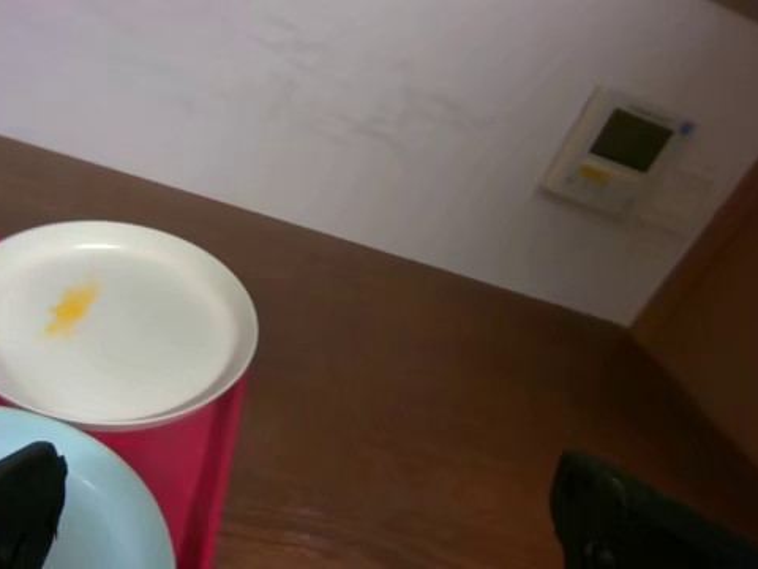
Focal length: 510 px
### Please report the left/right offset of the white plate at <105, 318> from the gripper.
Left: 0.137 metres

### How far must the jaws travel forward to reach the level of the white plate at <105, 318>?
0.233 metres

### How far ahead along the tool axis is the tray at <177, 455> from the TCP?
0.148 metres

### does the gripper need to shift left to line up with the tray
Yes

